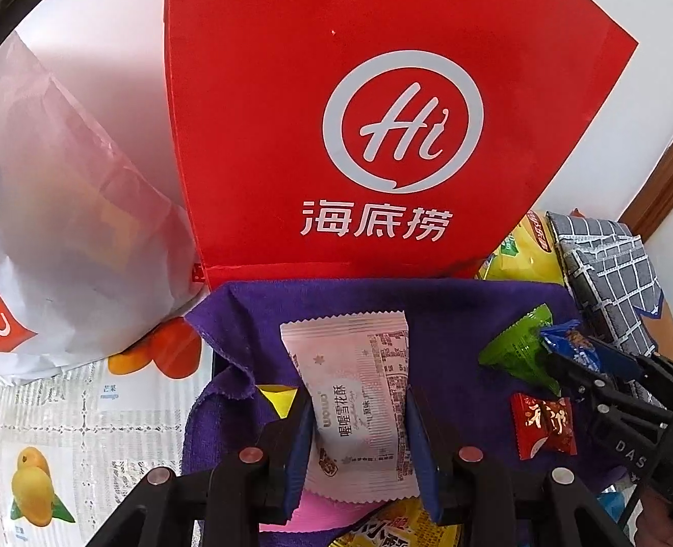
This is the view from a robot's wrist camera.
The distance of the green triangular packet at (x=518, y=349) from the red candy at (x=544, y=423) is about 6 centimeters.
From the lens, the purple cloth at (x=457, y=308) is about 25 centimeters away.
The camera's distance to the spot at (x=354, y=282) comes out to 22 centimeters.
